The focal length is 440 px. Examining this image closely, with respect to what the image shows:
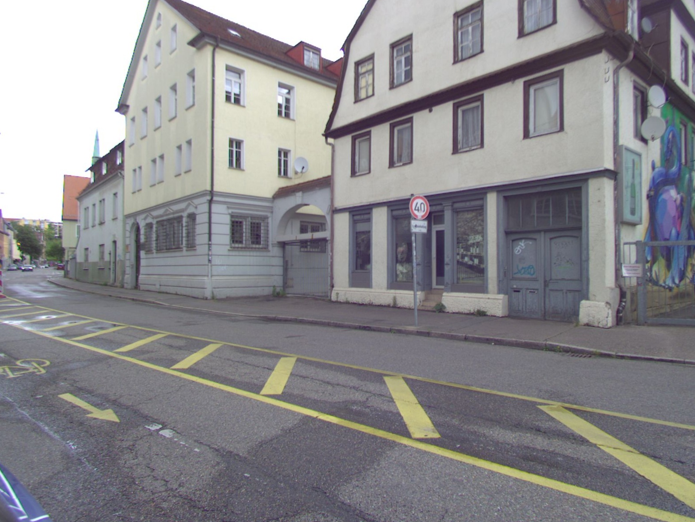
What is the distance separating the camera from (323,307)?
15921mm

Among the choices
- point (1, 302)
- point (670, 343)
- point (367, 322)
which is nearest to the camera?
point (670, 343)

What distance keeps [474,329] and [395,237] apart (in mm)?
5818

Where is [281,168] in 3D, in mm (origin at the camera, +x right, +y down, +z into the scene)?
(-3188, -4381, 21594)

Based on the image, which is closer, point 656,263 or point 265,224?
point 656,263

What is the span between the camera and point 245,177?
2012 centimetres

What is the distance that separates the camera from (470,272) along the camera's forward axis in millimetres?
13364

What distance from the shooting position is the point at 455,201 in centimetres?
1354

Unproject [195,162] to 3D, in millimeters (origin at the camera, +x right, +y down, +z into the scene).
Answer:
(-6710, -4212, 19681)

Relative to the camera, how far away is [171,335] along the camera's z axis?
942 centimetres

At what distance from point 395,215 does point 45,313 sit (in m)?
12.0

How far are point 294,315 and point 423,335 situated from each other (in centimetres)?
479

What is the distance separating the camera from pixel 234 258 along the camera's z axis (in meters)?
19.9

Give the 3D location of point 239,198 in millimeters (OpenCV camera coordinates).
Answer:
(-4864, -2727, 20022)

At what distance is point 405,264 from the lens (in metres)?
15.2

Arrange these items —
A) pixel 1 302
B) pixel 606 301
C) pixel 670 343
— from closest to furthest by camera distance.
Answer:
pixel 670 343 → pixel 606 301 → pixel 1 302

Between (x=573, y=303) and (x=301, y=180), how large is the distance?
47.3ft

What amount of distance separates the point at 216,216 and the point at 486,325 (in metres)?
12.9

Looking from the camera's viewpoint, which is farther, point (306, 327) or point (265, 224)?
point (265, 224)

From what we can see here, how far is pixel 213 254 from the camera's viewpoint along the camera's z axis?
1931 centimetres

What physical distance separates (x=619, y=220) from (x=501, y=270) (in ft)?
10.2

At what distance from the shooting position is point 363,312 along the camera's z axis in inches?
550

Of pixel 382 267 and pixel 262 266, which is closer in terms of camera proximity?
pixel 382 267
